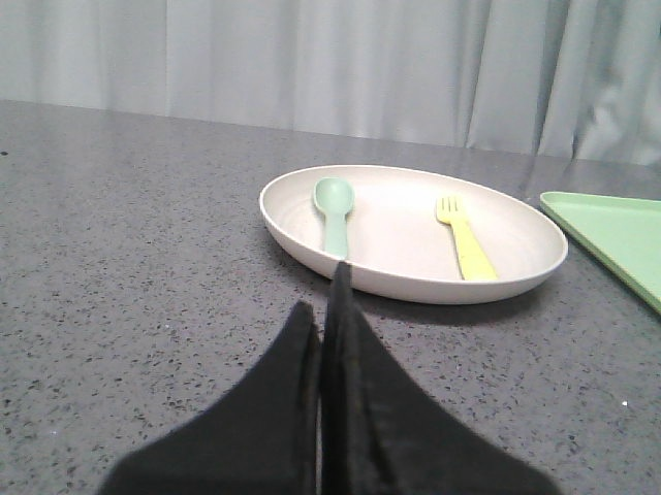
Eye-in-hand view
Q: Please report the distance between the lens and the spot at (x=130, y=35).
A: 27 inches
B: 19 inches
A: A: 27 inches
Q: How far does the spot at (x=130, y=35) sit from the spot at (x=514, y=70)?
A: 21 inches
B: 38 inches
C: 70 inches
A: A: 21 inches
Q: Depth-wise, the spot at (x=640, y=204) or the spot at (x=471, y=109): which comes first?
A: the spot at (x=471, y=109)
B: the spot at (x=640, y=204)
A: B: the spot at (x=640, y=204)
